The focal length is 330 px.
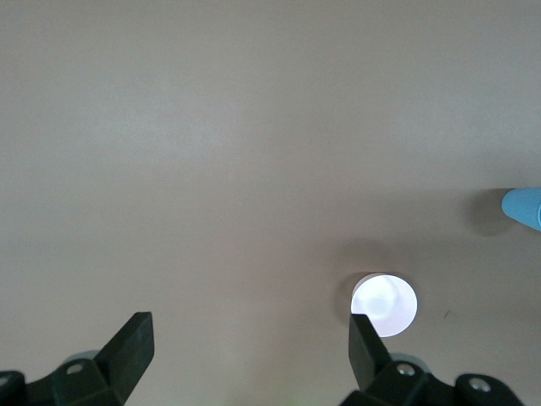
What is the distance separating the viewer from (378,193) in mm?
605

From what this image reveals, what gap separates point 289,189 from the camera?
23.96 inches

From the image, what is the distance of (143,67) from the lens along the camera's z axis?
585mm

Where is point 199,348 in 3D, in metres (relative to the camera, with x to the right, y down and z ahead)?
(-0.141, 0.291, 0.658)

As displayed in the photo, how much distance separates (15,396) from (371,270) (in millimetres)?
597

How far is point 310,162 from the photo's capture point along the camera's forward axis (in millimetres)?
600

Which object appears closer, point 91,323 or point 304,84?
point 304,84

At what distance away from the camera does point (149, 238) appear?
630mm

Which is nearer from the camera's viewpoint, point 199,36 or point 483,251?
point 199,36

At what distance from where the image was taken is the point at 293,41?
57.2cm

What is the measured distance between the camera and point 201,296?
2.108 feet

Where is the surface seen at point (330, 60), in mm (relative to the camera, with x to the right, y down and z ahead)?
(104, -245, 574)

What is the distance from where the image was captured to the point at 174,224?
624 mm

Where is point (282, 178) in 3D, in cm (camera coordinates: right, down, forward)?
(2.2, -4.4, 60.6)

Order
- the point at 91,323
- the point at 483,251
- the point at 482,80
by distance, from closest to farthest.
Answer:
1. the point at 482,80
2. the point at 483,251
3. the point at 91,323

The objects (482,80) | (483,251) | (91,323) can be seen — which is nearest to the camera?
(482,80)

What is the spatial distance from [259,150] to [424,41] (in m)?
0.34

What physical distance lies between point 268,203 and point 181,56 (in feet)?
0.98

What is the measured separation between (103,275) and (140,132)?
0.936 ft

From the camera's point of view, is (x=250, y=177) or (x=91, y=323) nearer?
(x=250, y=177)

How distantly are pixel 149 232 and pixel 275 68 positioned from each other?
378 millimetres

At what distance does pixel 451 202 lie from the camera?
0.60m

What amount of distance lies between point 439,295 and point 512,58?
436 millimetres
